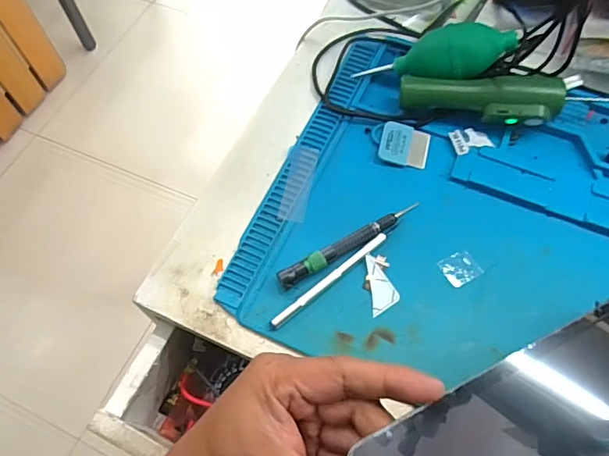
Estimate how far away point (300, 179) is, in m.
0.420
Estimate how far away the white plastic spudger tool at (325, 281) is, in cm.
38.1
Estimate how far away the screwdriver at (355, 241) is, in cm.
39.1
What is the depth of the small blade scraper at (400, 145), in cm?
43.1
